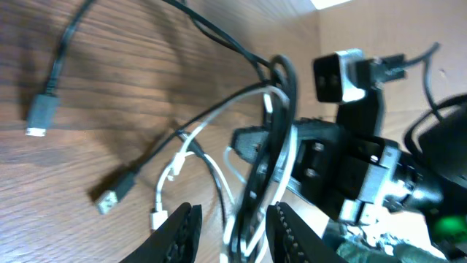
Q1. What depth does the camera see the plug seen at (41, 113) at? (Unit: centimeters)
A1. I'd estimate 13.9 centimeters.

